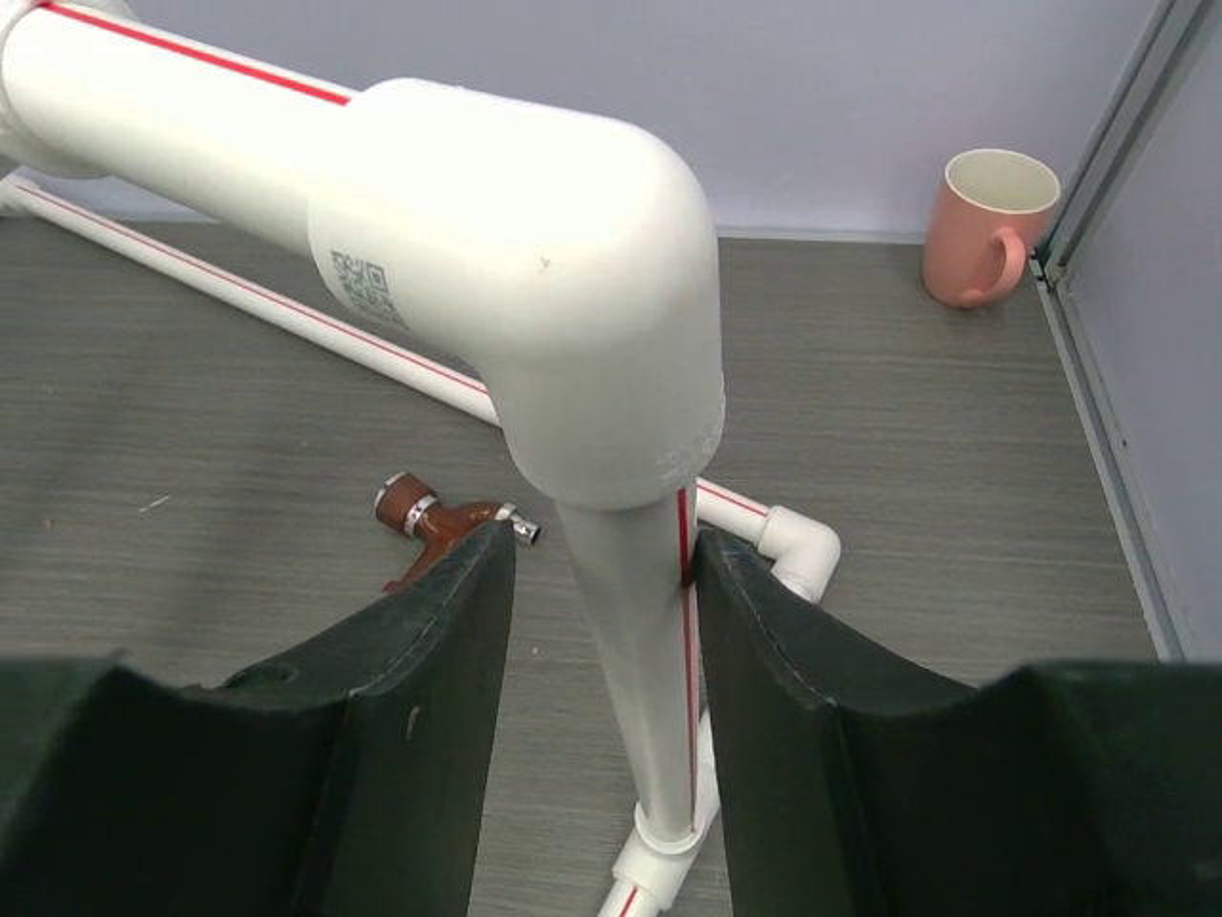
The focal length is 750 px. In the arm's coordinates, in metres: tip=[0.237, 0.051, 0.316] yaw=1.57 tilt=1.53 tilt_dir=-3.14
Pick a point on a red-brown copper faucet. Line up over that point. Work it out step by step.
Red-brown copper faucet: pixel (409, 507)
Spot straight below the gripper: (600, 548)
Offset right in the picture ≈ -0.151 m
Offset up in the picture ≈ 0.195 m
Picture right, in the arm's axes = (cos(yaw), sin(yaw)) = (cos(1.57), sin(1.57)) = (0.001, 1.000)
Picture up, in the arm's axes = (-sin(yaw), cos(yaw)) = (-1.000, 0.001)
Move = offset right × picture right + offset up × picture up = -0.151 × (0.001, 1.000) + 0.195 × (-1.000, 0.001) = (-0.195, -0.151) m
Target = tip + move = (0.237, 0.051) + (-0.195, -0.151) = (0.042, -0.100) m
Distance to move = √((-0.195)² + (-0.151)²) = 0.247 m
Lined up to begin with (within 0.02 m)? 0.247 ≥ 0.02, so no
